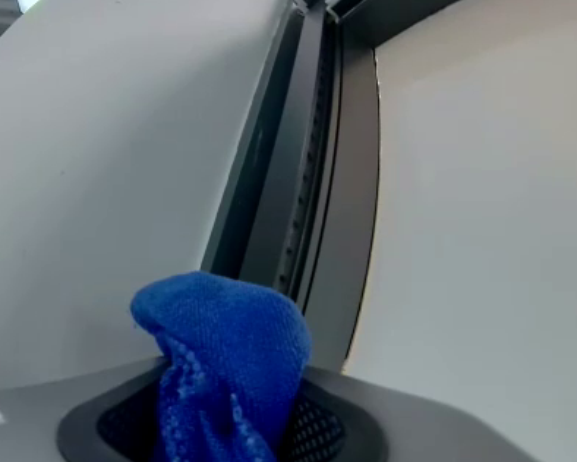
Q1. Is the blue cloth at (216, 426) further away from the camera than the point at (63, 267)? Return a boolean.
A1. False

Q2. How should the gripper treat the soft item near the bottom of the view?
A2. Hold it firmly enough that it doesn't slip, and keep its loose folds from snagging on anything.

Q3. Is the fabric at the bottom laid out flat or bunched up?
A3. It is bunched up into a rounded, crumpled bundle.

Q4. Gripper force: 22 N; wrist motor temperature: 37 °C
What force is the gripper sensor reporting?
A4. The gripper sensor is reporting a force of 22 N.

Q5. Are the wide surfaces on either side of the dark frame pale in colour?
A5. Yes, they are pale.

Q6. Does the point at (62, 90) fall at a range of less than 10 inches from the camera? Return a boolean.
A6. True

